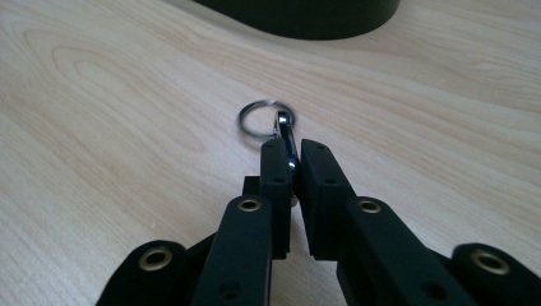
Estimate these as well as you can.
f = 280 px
The distance from the camera to the metal clip at pixel (286,137) is 111 millimetres.
The spot at pixel (379,79) has a depth from the camera of 166 millimetres.
Relative to the camera, the spot at pixel (130,70) sits at a depth of 163 millimetres.
Measured from the camera, the closer of the spot at pixel (69,29) and the spot at pixel (422,143) is the spot at pixel (422,143).
The spot at pixel (125,140) lies at roughly 136 millimetres from the camera.
The distance from the camera to the spot at pixel (47,232) is 111 millimetres.
The picture puts the spot at pixel (92,222) at a depth of 114 millimetres.
